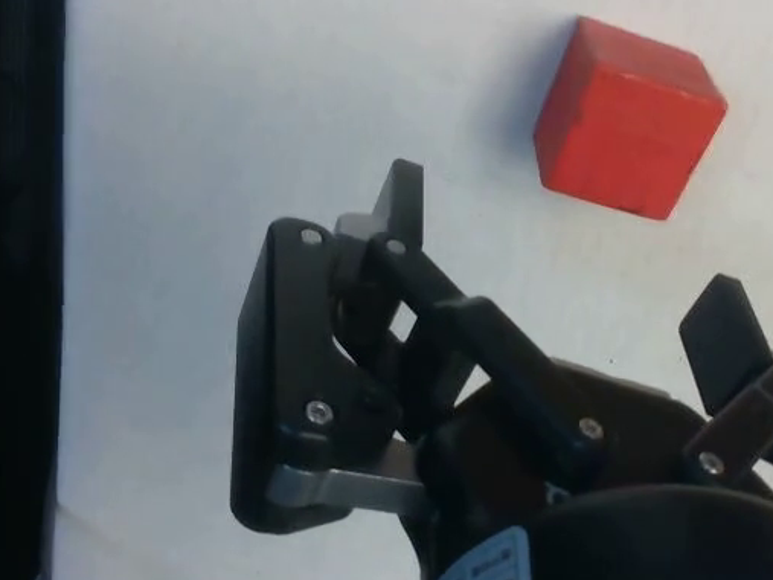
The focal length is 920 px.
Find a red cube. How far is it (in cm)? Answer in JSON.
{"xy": [628, 116], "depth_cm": 32.1}
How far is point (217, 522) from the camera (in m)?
0.53
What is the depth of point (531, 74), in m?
0.37
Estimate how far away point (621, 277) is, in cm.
42.4
